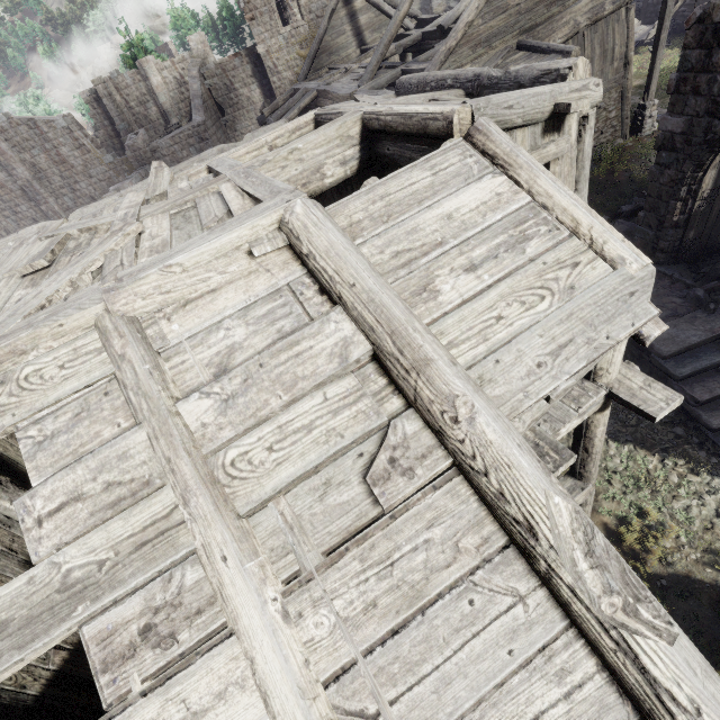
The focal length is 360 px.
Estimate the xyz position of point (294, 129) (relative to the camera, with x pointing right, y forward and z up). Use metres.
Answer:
(-1.36, 7.46, 4.77)

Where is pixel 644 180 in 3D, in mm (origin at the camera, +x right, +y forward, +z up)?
(11059, 14016, 6986)

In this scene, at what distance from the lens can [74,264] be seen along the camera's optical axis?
13.6 feet

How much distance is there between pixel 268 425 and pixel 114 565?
1.54 meters

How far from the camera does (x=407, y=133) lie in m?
5.16

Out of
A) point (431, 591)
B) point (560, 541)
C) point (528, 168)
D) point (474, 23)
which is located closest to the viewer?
point (560, 541)

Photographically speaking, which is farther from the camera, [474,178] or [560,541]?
[474,178]

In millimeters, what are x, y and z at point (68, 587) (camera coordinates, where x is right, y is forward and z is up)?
(-2225, 2744, -1737)

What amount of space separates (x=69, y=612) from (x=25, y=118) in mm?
36355

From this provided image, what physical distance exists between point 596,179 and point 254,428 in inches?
716

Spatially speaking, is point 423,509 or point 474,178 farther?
point 474,178

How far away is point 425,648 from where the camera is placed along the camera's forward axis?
2.51 m

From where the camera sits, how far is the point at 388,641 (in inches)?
99.9

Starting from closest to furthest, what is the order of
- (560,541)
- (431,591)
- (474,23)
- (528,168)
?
(560,541), (431,591), (528,168), (474,23)

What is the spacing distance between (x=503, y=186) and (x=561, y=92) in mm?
2146

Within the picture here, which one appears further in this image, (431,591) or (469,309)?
(469,309)

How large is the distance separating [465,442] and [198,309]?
2782 millimetres

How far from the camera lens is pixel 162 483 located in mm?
2977

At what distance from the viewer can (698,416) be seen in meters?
8.55

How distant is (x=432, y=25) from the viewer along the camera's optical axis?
1898 centimetres

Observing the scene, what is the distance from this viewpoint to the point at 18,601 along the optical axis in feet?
8.96

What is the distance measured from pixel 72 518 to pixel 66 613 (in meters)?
0.67

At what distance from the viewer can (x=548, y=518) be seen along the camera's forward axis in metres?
2.50
